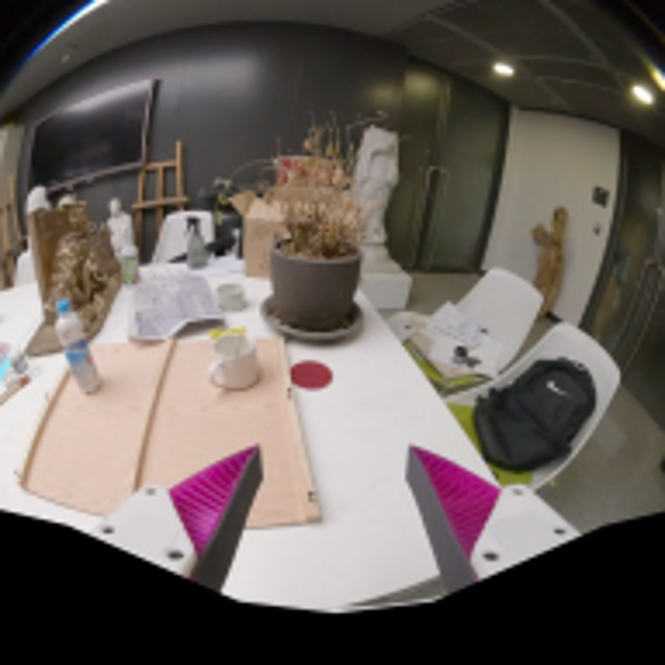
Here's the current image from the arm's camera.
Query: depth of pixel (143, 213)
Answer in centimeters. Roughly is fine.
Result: I'd say 216 cm.
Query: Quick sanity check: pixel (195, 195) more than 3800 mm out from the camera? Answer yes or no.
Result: No.
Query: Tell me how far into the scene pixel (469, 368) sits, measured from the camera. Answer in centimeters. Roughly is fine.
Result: Depth: 115 cm.
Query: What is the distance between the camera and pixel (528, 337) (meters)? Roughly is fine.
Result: About 2.55 m from the camera.
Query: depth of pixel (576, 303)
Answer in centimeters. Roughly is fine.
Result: I'd estimate 254 cm.
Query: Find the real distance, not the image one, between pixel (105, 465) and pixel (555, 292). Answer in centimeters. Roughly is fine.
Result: The distance is about 377 cm.
